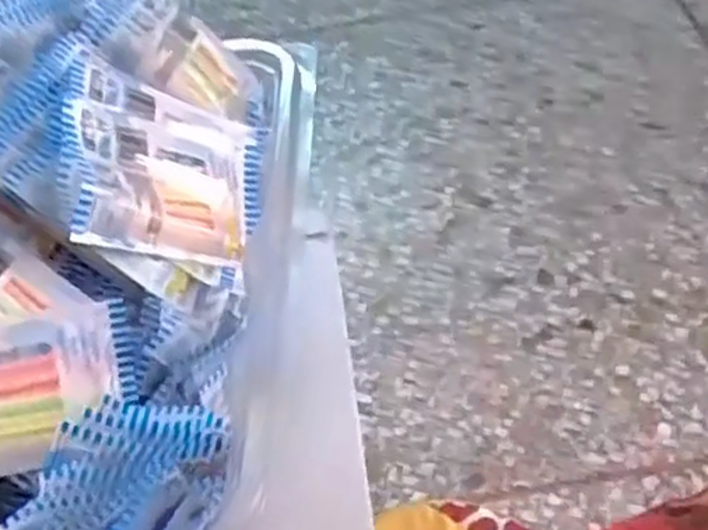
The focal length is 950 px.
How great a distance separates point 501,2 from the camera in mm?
2248

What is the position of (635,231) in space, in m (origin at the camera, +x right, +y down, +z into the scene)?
(0.472, -0.056, 1.579)

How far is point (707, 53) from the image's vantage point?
1996mm

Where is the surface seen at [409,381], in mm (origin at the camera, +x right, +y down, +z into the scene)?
(81, 170, 1379)

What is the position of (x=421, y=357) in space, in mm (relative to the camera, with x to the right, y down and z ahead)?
(102, 139, 1422)

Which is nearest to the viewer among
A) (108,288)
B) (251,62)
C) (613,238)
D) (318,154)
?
(108,288)

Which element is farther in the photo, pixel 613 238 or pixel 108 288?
pixel 613 238

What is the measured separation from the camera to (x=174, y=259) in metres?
0.43

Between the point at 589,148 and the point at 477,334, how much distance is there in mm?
527

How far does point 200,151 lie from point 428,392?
3.125 ft

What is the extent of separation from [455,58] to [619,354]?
0.91 metres

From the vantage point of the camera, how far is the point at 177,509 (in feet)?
1.18

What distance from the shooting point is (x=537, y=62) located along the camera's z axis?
202.7cm

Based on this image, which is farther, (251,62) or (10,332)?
(251,62)

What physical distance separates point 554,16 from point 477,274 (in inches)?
35.32

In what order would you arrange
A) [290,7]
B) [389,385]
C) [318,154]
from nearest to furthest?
[389,385] → [318,154] → [290,7]

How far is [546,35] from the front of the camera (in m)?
2.12

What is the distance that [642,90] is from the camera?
196.2 cm

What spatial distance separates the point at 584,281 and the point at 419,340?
0.29 m

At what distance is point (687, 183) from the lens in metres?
1.66

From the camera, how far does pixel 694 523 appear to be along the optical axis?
0.35m

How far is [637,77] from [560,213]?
0.52 metres

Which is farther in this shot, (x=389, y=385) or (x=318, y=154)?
(x=318, y=154)
